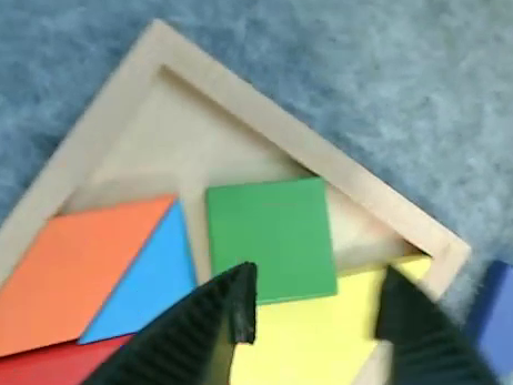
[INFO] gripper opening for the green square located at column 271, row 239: 3.6 centimeters.
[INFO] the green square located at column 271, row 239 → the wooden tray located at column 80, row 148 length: 6.0 centimeters.
